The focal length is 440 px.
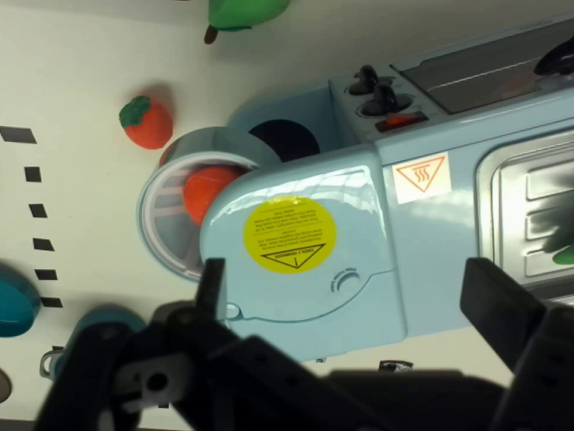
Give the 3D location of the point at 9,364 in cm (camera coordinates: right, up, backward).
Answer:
(-43.1, -23.2, -65.3)

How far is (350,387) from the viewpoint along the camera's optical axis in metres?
0.092

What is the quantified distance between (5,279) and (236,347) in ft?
1.896

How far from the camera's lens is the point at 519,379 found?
0.089 metres

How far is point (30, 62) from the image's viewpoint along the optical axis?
43.3cm

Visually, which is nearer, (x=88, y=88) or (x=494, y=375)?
(x=88, y=88)

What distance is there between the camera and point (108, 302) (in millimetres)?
599

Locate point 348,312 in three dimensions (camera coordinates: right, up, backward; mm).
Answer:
(47, -76, -346)

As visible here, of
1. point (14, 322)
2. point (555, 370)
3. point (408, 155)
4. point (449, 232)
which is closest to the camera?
point (555, 370)

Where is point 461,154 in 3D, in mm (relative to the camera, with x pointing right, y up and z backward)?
(111, 39, -288)

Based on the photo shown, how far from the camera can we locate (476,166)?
293mm

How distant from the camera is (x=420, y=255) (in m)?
0.326

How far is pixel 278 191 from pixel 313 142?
172 millimetres

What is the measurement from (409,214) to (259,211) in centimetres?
10.3

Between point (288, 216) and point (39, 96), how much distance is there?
330 millimetres

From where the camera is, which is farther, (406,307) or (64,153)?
(64,153)

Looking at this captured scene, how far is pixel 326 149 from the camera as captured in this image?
1.486ft

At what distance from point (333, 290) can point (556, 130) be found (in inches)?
6.97

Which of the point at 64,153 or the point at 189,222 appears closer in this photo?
the point at 189,222

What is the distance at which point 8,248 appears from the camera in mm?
545

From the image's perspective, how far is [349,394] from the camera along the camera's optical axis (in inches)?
3.47

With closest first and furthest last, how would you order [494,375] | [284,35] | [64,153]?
[284,35], [64,153], [494,375]

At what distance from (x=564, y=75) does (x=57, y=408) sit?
12.81 inches
